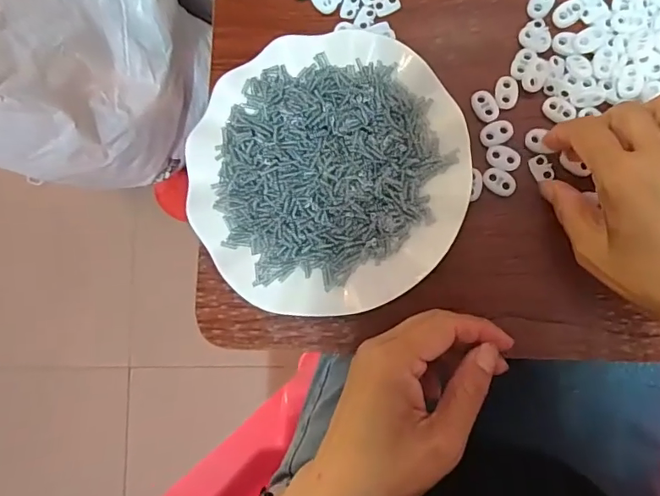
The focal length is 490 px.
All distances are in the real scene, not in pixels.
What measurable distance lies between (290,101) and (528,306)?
0.21 metres

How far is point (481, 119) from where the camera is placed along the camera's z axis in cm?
32.2

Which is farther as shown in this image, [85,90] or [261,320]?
[85,90]

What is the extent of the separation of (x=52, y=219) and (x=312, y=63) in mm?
1022

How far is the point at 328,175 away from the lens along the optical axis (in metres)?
0.33

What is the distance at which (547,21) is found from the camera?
0.32 metres

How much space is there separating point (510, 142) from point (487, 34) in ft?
0.28

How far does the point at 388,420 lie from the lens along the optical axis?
25.0 cm

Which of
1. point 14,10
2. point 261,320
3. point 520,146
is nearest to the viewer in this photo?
point 520,146

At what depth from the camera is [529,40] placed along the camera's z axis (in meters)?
0.32

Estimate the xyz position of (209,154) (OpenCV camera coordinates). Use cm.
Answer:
(-8.0, -6.4, 33.8)

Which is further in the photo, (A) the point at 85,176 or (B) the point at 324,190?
(A) the point at 85,176

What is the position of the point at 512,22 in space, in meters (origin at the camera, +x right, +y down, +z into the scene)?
(0.132, -0.164, 0.332)

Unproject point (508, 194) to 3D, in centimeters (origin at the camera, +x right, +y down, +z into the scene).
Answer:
(12.0, -3.6, 31.6)

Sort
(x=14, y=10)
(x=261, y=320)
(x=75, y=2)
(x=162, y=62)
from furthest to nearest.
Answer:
(x=162, y=62) > (x=75, y=2) > (x=14, y=10) > (x=261, y=320)

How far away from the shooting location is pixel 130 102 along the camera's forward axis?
655 millimetres

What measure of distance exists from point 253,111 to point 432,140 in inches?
4.94

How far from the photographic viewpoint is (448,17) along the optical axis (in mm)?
342

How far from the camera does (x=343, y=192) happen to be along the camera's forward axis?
32.7 cm

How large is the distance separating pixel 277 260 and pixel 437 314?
11.6 centimetres

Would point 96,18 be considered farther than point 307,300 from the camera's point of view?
Yes

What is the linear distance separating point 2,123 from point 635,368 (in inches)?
26.13

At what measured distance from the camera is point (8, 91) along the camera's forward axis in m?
0.52
